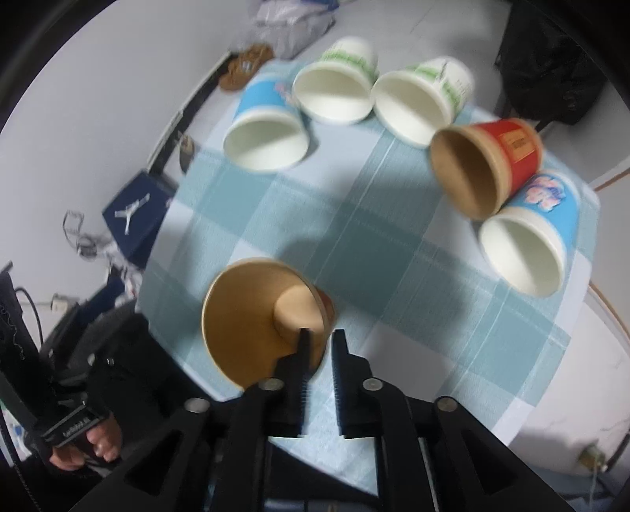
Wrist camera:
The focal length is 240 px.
* **camera-nearest of the point at 247,331 and the point at 356,242:** The point at 247,331
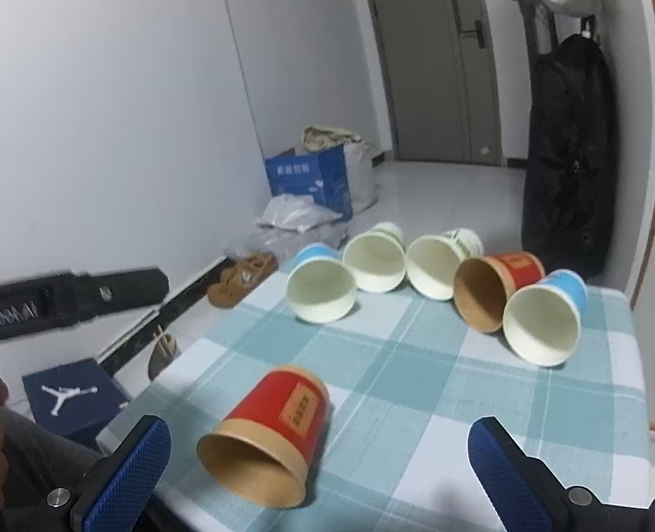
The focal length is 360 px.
* **camera-nearest of the point at 546,325 and the point at 120,399:** The point at 546,325
